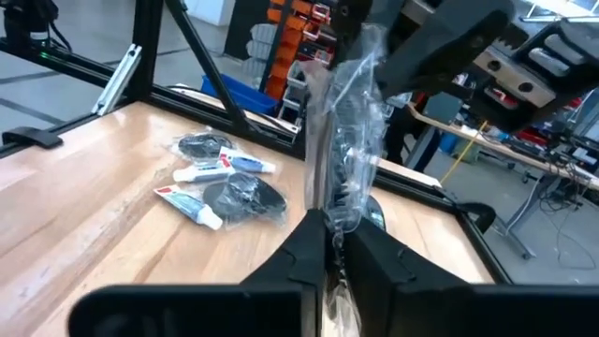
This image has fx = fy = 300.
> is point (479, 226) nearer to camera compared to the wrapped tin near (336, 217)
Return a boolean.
False
